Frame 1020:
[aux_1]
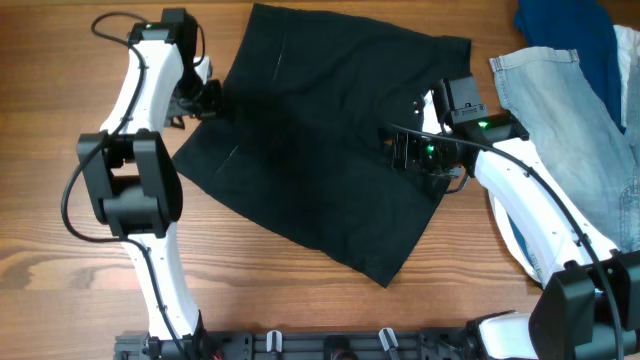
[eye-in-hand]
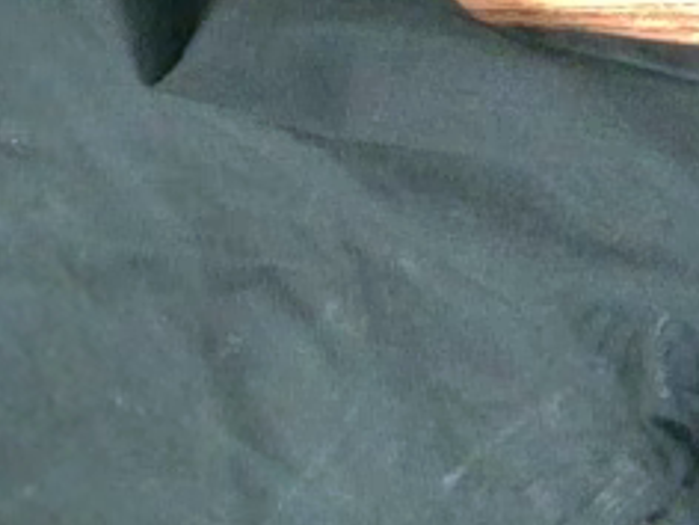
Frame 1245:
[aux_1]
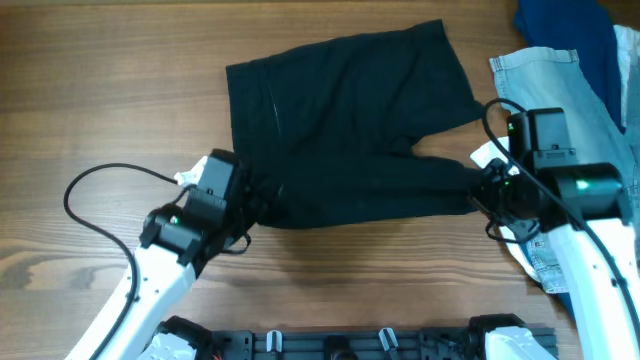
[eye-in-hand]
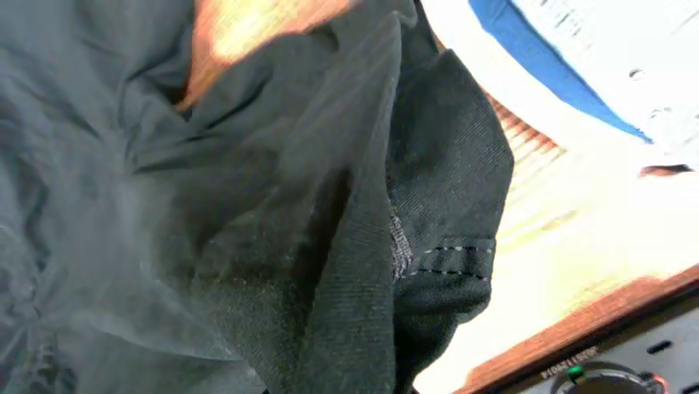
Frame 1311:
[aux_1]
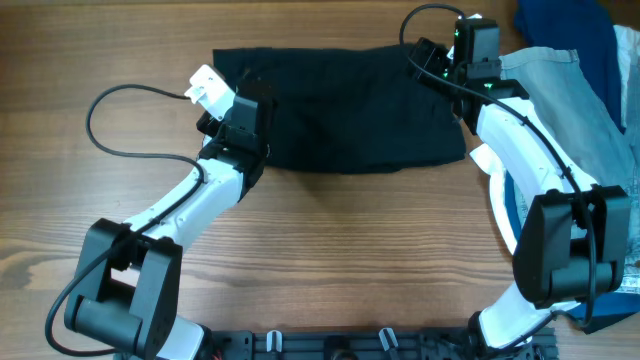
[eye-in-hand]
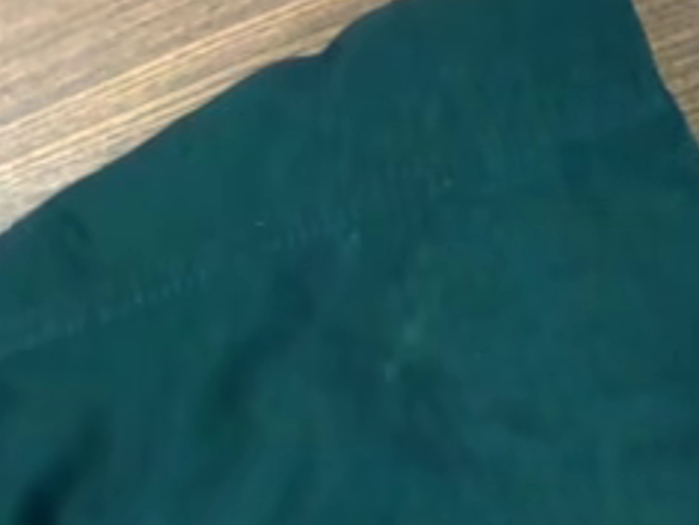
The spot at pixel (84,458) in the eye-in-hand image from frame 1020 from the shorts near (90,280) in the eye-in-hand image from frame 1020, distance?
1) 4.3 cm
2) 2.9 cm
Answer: 1
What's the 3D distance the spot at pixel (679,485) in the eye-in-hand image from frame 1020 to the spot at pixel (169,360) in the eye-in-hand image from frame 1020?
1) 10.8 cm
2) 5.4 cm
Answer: 1
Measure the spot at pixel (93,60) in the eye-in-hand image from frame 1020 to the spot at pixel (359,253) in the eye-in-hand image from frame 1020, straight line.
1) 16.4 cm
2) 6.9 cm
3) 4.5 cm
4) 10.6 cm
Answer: 2
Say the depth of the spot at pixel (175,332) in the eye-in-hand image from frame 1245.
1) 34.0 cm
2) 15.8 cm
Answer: 1
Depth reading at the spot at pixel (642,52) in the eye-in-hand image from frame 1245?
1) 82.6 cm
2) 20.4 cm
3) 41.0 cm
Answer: 2
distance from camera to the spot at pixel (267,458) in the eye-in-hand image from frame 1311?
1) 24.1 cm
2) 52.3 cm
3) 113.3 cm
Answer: 1
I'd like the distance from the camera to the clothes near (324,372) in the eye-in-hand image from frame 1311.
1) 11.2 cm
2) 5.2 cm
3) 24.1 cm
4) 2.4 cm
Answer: 3
